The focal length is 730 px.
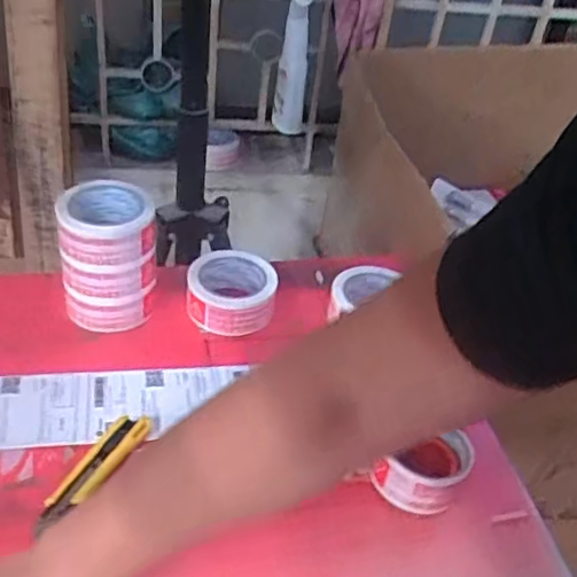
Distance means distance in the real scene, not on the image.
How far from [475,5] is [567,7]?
18.1 cm

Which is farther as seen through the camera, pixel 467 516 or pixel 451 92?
pixel 451 92

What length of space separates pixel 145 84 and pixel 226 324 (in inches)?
26.59

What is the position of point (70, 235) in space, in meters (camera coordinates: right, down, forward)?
(-0.232, -0.056, 0.775)

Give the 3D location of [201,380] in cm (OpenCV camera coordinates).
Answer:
(-9.8, 10.3, 81.4)

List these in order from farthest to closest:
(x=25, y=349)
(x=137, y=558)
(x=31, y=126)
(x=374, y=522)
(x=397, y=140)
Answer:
1. (x=397, y=140)
2. (x=31, y=126)
3. (x=25, y=349)
4. (x=374, y=522)
5. (x=137, y=558)

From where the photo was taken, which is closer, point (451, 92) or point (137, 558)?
point (137, 558)

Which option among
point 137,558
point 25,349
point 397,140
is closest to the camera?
point 137,558

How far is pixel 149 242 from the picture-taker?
812 mm

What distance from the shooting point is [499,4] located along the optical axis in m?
1.39

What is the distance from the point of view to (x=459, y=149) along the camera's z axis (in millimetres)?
1433

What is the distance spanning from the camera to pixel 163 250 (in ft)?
3.55

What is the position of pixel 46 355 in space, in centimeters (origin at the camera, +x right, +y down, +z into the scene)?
(-28.2, 7.8, 84.4)

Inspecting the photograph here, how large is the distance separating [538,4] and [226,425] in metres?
1.27

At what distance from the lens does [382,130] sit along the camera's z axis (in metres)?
1.36

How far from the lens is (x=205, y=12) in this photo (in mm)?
1437

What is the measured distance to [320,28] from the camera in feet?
4.50

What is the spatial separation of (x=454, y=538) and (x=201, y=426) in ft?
1.14

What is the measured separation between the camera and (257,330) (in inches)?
34.80

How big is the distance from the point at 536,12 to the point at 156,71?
2.401ft

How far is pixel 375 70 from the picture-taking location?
4.379 feet

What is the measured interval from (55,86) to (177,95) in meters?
0.28

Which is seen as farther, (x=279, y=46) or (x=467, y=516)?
(x=279, y=46)
